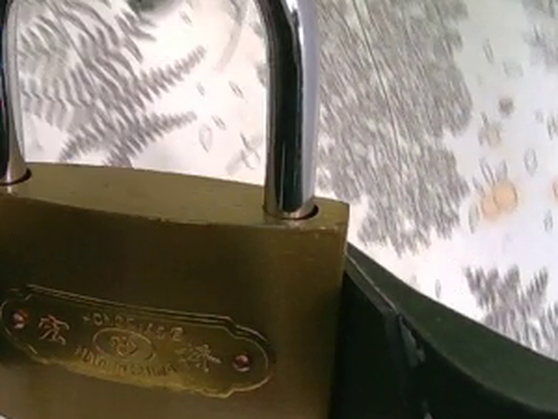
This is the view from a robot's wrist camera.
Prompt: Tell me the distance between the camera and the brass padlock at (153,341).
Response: 12.0cm

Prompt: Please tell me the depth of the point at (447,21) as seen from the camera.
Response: 31.5cm

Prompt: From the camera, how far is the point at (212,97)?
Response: 30.5cm

